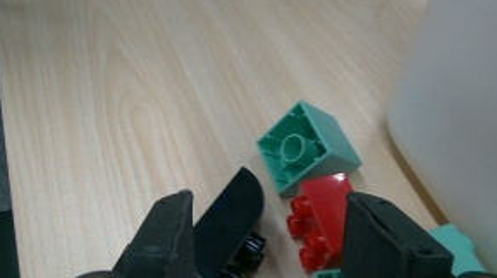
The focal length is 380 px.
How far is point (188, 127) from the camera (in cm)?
20.1
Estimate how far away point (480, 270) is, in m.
0.128
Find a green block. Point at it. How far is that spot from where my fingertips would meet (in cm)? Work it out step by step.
Where the fingertips would meet: at (266, 217), depth ~ 11.2 cm
Green block: at (306, 150), depth ~ 16.7 cm
Ahead = object depth - fingertip depth = 16.7 - 11.2 = 5.5 cm
Right of the fingertips ~ 2.3 cm
Down from the fingertips ~ -2.7 cm
Distance = sqrt(ahead**2 + right**2 + down**2) = sqrt(5.5**2 + 2.3**2 + (-2.7)**2) = 6.5 cm
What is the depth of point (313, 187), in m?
0.146
